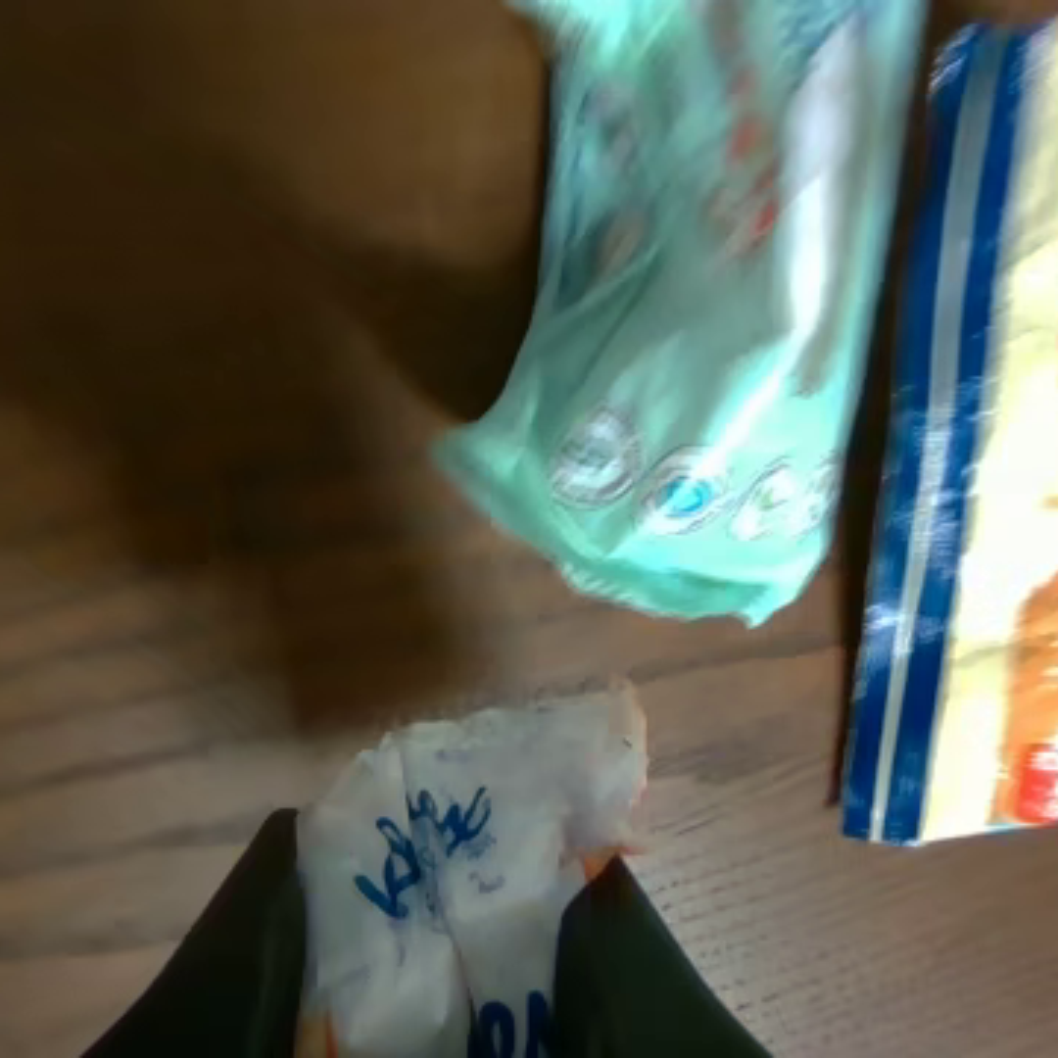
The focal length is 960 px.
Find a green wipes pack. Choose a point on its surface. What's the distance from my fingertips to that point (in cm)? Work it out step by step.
Where the fingertips would meet: pixel (394, 868), depth ≈ 9.5 cm
Green wipes pack: pixel (648, 456), depth ≈ 12.7 cm
Forward = object depth - fingertip depth = 12.7 - 9.5 = 3.2 cm
Right of the fingertips ≈ 3.3 cm
Down from the fingertips ≈ -4.3 cm
Total distance = sqrt(forward^2 + right^2 + down^2) = sqrt(3.2^2 + 3.3^2 + (-4.3)^2) = 6.3 cm
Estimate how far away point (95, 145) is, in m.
0.147
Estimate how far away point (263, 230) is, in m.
0.152
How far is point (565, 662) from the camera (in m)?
0.170
